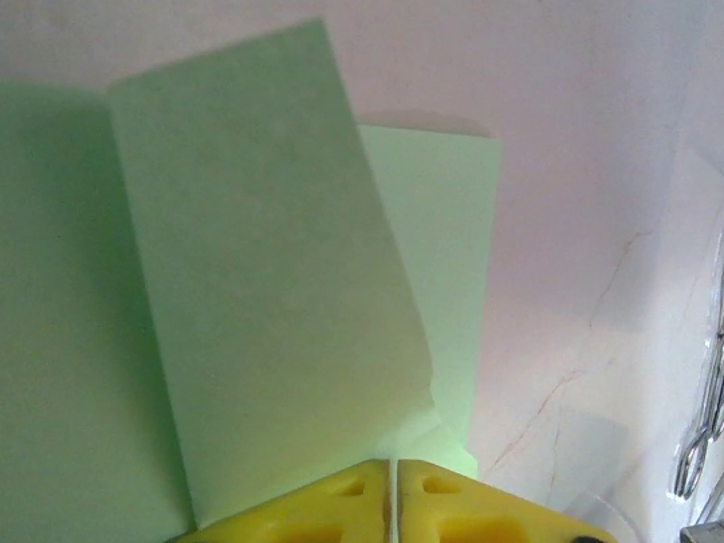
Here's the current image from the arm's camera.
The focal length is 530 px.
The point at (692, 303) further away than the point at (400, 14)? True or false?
true
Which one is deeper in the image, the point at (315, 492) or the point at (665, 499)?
the point at (665, 499)
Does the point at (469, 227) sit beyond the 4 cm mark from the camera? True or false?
true
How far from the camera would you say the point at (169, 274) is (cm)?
roughly 6.0 cm
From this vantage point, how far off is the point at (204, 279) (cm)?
roughly 6.3 cm
